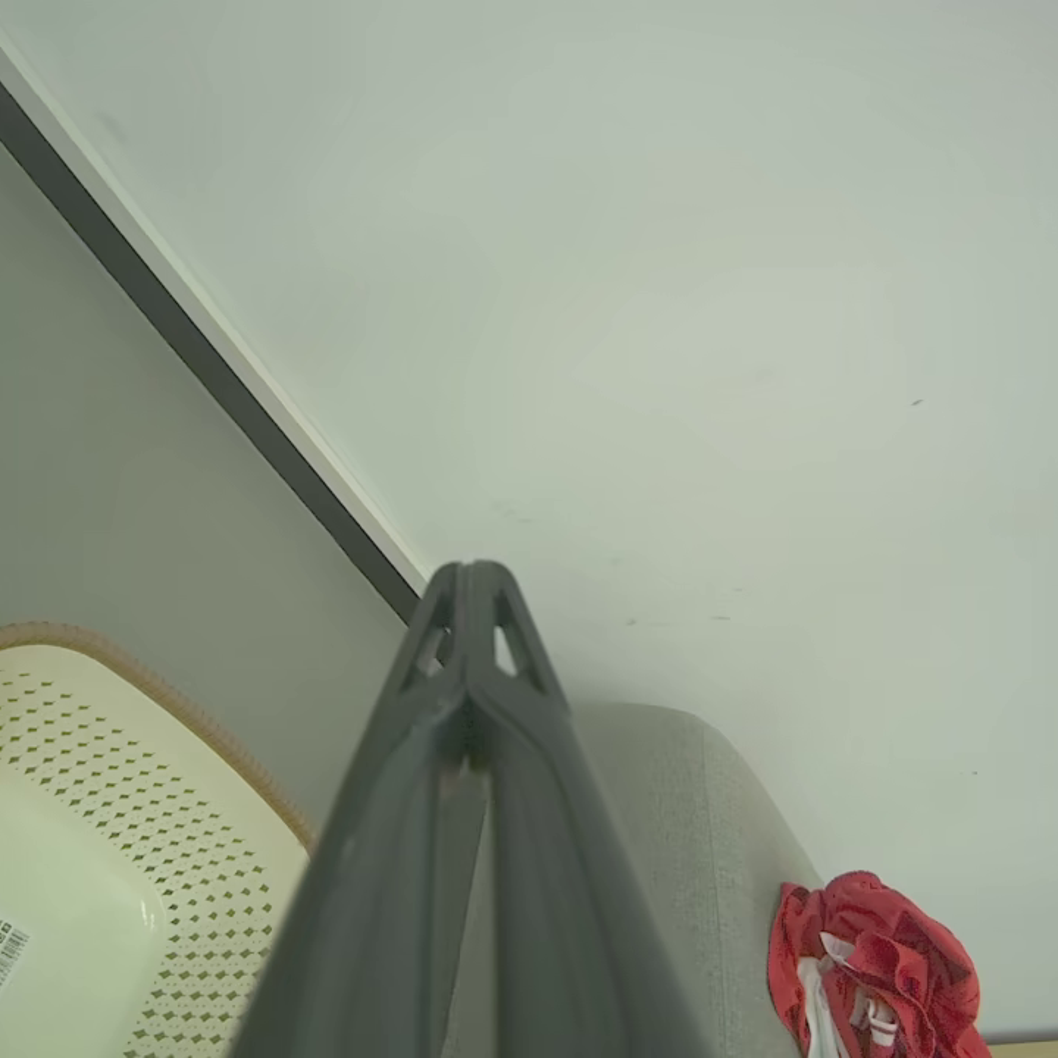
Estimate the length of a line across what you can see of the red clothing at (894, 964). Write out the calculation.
Physical span: about 14.5 cm
Opposite edges: (769, 964), (972, 964)
Span in pixels = 972 - 769 = 203 px
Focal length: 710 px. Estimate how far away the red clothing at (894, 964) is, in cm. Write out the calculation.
Depth = focal length * physical span / span in pixels = 710 * 14.5 / 203 = 50.7 cm
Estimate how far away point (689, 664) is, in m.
0.836
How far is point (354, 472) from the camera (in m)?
0.731
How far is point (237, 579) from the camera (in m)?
0.681
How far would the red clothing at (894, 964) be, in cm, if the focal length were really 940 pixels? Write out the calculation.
Depth = focal length * physical span / span in pixels = 940 * 14.5 / 203 = 67.1 cm
